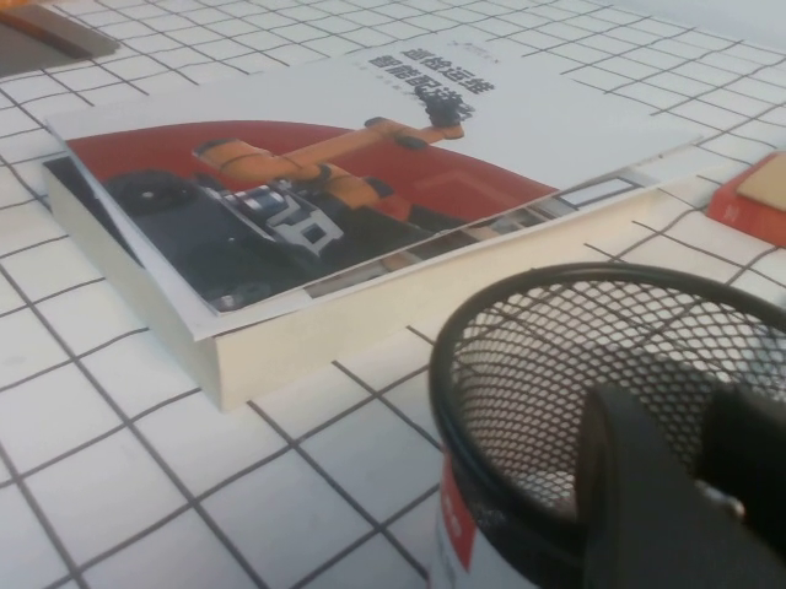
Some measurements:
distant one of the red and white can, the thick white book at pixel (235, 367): the thick white book
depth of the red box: 396 millimeters
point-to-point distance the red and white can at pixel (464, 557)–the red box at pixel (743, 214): 315 millimeters
